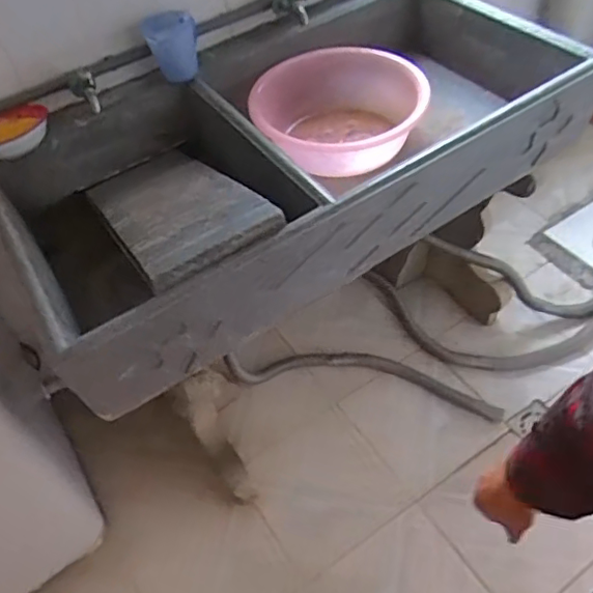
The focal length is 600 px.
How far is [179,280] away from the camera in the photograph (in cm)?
86.4

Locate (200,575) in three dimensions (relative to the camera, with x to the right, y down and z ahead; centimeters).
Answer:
(-20.8, 60.3, 133.8)

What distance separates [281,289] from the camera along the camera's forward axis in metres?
0.969

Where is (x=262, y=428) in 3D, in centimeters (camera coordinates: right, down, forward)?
(-8.4, 32.7, 151.7)

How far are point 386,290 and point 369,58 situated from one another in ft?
2.227

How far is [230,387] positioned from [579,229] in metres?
1.128

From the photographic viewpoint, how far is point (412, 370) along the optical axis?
5.189ft

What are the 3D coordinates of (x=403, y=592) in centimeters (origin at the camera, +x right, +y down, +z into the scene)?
(22.6, 62.1, 130.8)

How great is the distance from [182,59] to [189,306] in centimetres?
59.4

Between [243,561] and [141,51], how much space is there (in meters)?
1.111

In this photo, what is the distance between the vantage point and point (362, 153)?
3.751ft

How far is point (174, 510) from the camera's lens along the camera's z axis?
1.419 metres

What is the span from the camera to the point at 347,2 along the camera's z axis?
1348 millimetres

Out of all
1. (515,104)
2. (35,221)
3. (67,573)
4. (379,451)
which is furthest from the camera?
(379,451)

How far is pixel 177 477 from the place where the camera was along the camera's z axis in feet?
4.813

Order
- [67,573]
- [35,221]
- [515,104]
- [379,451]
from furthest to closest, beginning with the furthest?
1. [379,451]
2. [67,573]
3. [35,221]
4. [515,104]

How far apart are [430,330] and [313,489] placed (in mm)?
544

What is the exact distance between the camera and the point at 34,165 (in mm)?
1186

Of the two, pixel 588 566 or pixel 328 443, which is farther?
pixel 328 443

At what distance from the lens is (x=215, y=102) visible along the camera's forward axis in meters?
1.135

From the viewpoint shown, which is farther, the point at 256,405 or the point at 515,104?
the point at 256,405

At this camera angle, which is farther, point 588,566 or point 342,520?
point 342,520

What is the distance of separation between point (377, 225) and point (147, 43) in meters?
0.599
